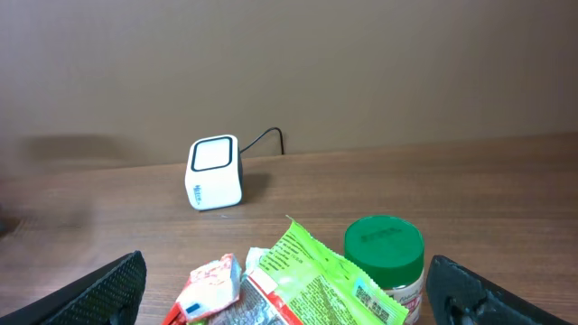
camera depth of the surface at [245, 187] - 55 centimeters.
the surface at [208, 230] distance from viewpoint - 44 centimeters.
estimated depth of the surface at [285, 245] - 28 centimeters.
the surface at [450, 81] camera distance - 54 centimeters.
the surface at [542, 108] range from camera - 53 centimeters.
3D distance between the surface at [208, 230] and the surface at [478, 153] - 49 centimeters.
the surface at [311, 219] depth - 43 centimeters.
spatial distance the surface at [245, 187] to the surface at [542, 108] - 57 centimeters.
